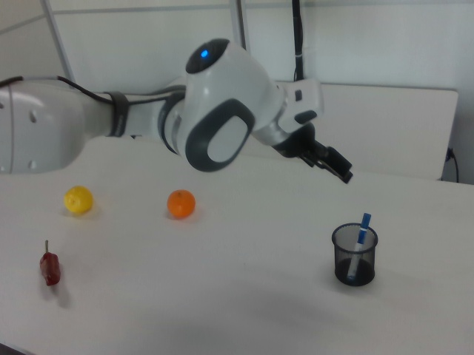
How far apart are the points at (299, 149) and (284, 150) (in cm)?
2.5
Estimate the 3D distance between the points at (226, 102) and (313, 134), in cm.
18.7
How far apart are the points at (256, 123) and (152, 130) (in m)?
0.165
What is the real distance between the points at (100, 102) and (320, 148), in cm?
35.2
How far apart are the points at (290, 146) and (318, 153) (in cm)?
5.1
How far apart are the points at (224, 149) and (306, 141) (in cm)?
16.3
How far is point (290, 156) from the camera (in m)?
0.742
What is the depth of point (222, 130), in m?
0.612
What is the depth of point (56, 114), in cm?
50.4
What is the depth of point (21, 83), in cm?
50.8
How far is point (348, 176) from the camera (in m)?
0.784
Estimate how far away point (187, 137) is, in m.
0.614
